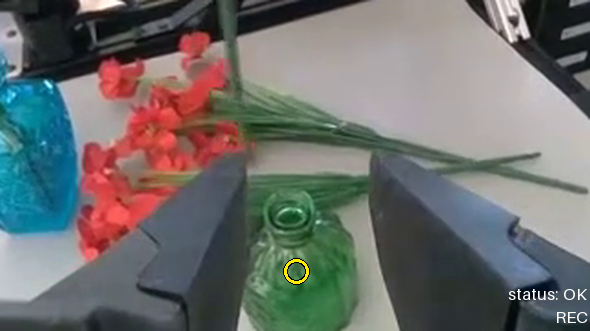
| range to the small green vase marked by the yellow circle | 0.289 m. |
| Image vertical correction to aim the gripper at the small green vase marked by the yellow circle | Down. |
